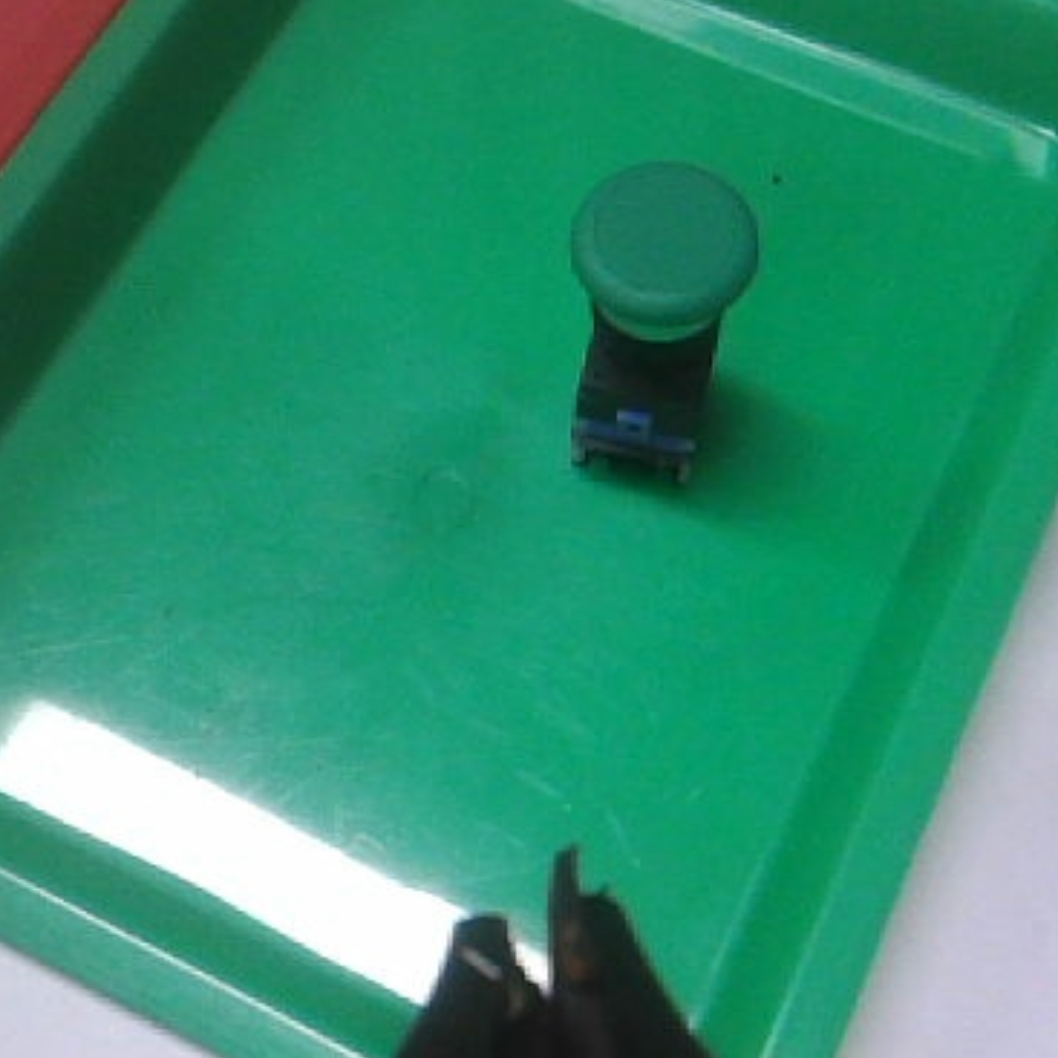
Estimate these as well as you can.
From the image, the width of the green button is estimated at 37 mm.
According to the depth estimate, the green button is 288 mm from the camera.
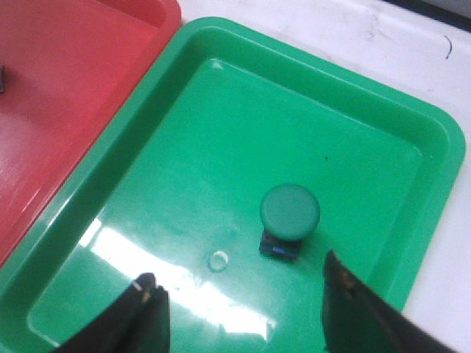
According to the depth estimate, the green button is 255 mm from the camera.
